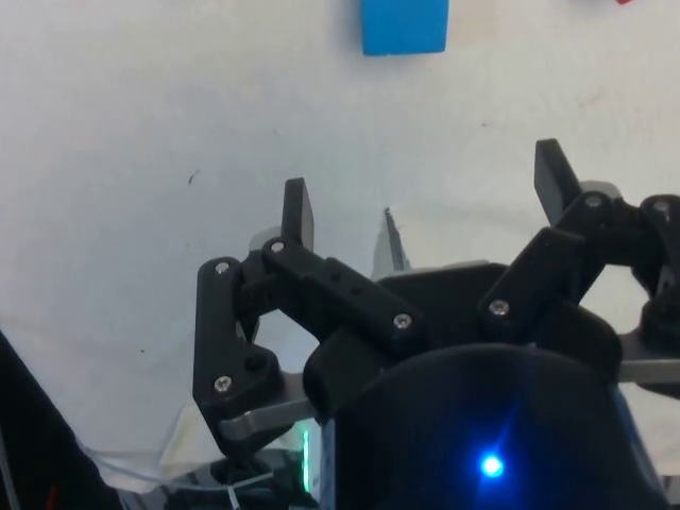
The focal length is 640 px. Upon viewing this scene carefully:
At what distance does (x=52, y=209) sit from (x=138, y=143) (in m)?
0.102

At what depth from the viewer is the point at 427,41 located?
0.384 meters

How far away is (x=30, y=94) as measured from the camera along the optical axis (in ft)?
1.520

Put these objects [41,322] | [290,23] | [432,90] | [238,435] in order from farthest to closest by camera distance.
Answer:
[41,322] → [432,90] → [290,23] → [238,435]

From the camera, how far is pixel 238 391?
14.2cm

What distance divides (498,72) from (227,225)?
0.242m

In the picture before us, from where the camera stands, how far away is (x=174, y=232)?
1.772 ft

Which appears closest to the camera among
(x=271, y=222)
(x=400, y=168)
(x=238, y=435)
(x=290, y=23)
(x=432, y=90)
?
(x=238, y=435)

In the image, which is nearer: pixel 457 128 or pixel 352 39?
pixel 352 39

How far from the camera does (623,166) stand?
494 millimetres

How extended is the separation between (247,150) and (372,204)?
10.8 cm

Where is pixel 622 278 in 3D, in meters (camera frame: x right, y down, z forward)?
(0.244, 0.011, 0.568)

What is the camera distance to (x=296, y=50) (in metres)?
0.440

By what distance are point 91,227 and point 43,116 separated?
10.1 centimetres

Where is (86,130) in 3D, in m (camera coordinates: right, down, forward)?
(-0.189, -0.101, 0.481)

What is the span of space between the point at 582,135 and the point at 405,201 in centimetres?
13.9

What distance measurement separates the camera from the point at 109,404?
68.8 centimetres

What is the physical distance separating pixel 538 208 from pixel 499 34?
14.8 centimetres

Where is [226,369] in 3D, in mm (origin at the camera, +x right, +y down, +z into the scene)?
(-26, 23, 147)

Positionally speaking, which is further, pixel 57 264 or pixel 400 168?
pixel 57 264

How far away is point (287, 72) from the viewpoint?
45.0 cm

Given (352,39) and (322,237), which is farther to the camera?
(322,237)

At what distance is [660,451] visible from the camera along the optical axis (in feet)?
2.346
